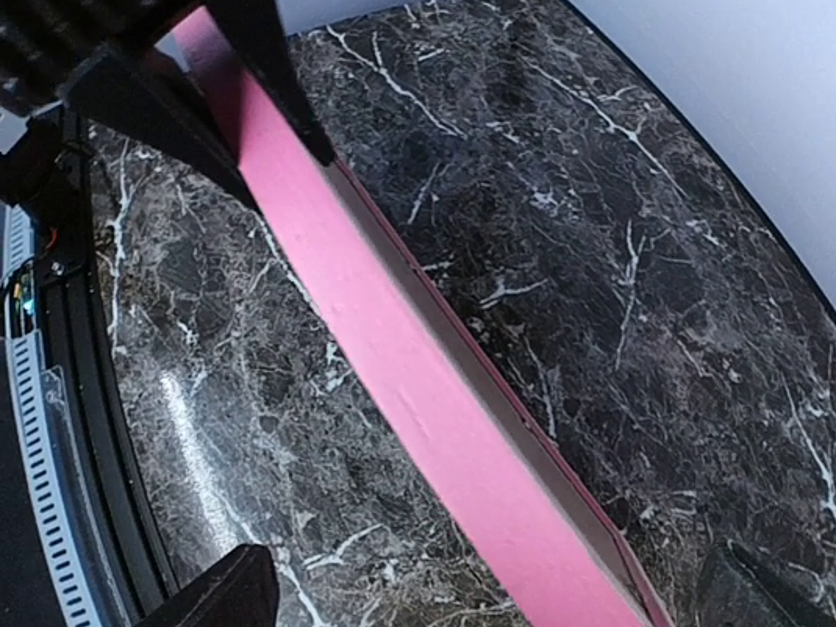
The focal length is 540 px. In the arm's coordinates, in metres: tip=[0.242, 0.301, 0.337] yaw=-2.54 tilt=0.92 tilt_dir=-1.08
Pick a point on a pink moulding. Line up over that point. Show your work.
Pink moulding: pixel (553, 549)
Going straight down, the gripper lands at: (479, 578)
Error right in the picture ≈ 0.016 m
Error up in the picture ≈ 0.006 m
Picture right, in the arm's axes = (cos(yaw), sin(yaw)) = (cos(-2.54), sin(-2.54)) = (-0.824, -0.566)
Picture up, in the arm's axes = (-sin(yaw), cos(yaw)) = (0.566, -0.824)
Move = error right × picture right + error up × picture up = 0.016 × (-0.824, -0.566) + 0.006 × (0.566, -0.824) = (-0.010, -0.014) m
Goal = tip + move = (0.242, 0.301) + (-0.010, -0.014) = (0.232, 0.287) m
Length of the move = √((-0.010)² + (-0.014)²) = 0.017 m
Lined up before moving (within 0.02 m)? 0.017 < 0.02, so yes
